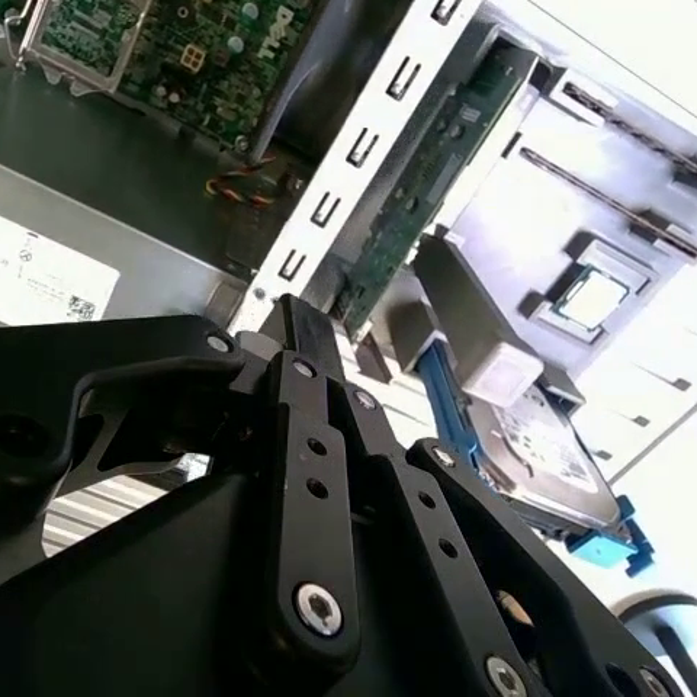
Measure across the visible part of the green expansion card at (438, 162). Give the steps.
Actual span ≈ 15.7 cm
Opposite edges: (341, 315), (513, 47)
Span in the image = sqrt((513 - 341)^2 + (315 - 47)^2) = 318 px
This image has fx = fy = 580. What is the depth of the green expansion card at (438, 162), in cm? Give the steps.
Depth = focal length * actual span / span in the image = 580 * 15.7 / 318 = 28.6 cm
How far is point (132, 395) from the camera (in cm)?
9.6
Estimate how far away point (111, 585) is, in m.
0.061
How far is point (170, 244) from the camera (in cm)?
21.0
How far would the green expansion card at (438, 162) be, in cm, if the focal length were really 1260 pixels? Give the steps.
Depth = focal length * actual span / span in the image = 1260 * 15.7 / 318 = 62.2 cm
